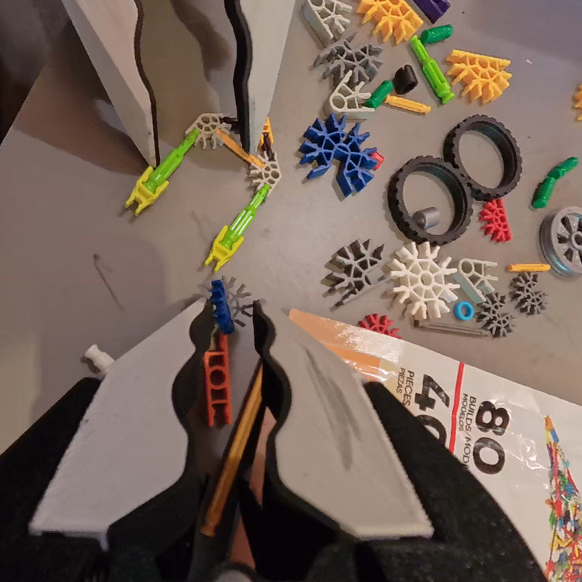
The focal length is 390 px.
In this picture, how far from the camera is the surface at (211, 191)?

Around 175 millimeters

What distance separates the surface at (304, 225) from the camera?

Around 188 millimeters

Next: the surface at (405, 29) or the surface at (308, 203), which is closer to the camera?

The surface at (308, 203)

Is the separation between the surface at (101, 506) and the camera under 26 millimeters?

No

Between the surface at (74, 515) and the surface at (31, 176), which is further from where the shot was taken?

The surface at (31, 176)

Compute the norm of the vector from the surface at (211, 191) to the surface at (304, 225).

Around 45 millimeters

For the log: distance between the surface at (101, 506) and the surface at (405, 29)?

Around 257 millimeters

